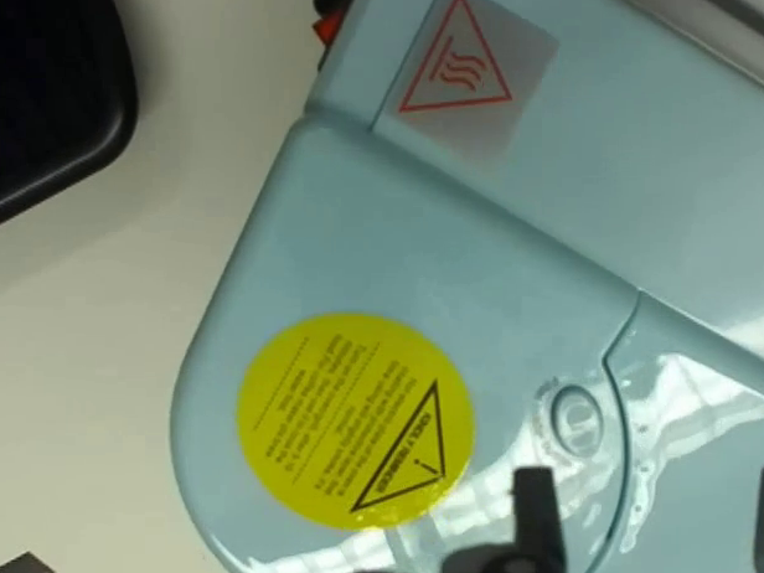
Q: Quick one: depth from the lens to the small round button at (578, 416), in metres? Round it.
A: 0.24 metres
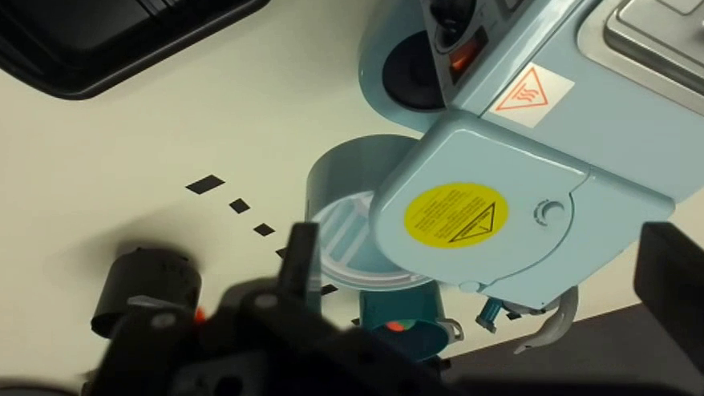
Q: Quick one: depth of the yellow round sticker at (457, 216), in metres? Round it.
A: 0.37 metres
